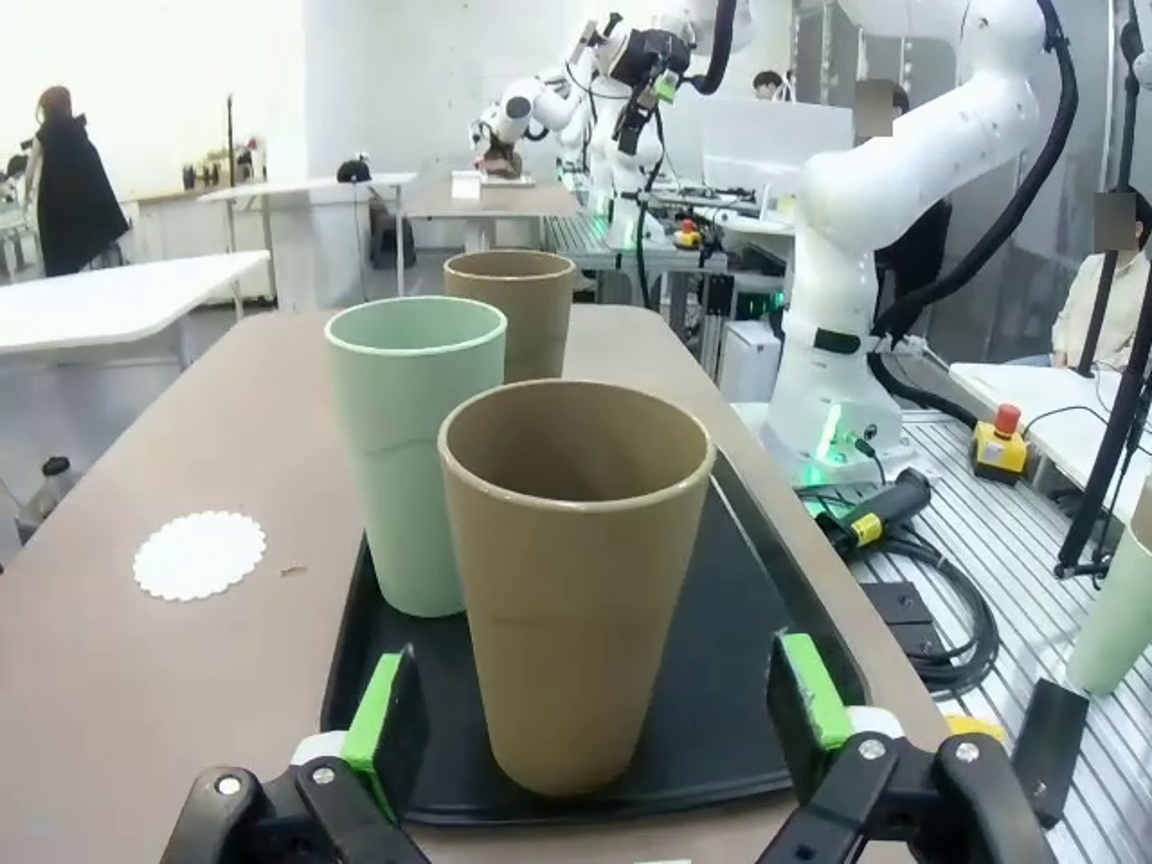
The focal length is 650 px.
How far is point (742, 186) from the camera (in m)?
2.264
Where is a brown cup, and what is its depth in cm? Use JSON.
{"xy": [573, 477], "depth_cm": 25.4}
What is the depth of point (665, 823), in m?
0.240
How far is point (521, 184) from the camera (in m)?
2.623
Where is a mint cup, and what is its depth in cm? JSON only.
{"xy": [409, 359], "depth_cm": 26.5}
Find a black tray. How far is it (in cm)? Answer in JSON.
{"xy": [710, 751], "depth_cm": 27.3}
